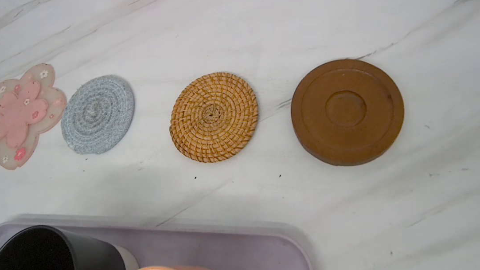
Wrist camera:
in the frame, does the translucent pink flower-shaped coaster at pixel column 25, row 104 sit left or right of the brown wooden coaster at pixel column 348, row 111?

left

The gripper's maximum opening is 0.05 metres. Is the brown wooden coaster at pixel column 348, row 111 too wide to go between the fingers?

yes

